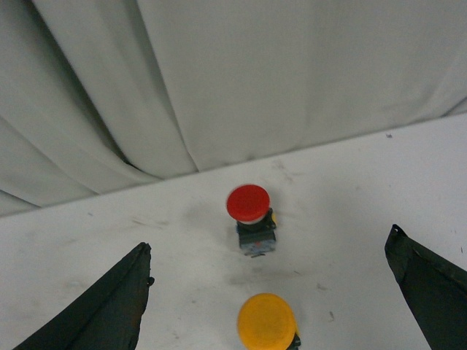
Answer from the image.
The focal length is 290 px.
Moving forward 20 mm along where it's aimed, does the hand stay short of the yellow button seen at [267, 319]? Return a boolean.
True
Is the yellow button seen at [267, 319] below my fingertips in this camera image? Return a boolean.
True.
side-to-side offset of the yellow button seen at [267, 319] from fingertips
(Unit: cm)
1.4 cm to the right.
